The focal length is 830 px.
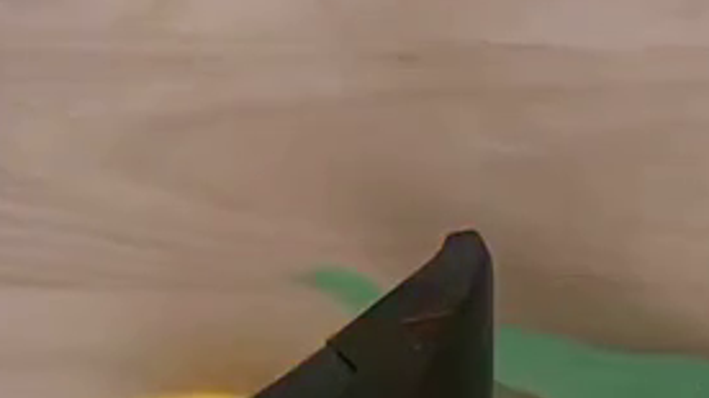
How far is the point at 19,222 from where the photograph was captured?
16.8cm

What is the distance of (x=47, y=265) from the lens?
0.17m

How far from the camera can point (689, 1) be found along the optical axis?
14.9 cm

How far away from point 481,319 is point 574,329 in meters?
0.08

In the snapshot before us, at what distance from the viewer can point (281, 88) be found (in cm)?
15.9

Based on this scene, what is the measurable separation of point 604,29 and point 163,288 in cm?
9.7

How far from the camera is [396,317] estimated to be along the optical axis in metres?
0.08

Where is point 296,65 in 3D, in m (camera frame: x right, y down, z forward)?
(-0.010, -0.025, 0.158)

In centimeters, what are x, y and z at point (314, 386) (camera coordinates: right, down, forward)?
(-0.3, 1.5, 6.9)

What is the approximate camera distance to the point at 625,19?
0.15 meters

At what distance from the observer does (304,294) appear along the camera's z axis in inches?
6.52

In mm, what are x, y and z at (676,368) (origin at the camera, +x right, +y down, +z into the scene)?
(65, 35, 161)

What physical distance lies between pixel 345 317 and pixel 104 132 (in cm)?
5.6

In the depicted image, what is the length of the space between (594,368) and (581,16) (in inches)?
2.74

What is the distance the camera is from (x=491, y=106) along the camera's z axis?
156 millimetres

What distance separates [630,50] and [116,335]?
0.364ft

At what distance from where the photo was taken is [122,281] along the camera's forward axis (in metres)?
0.17

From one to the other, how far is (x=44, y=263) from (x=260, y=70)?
0.175ft
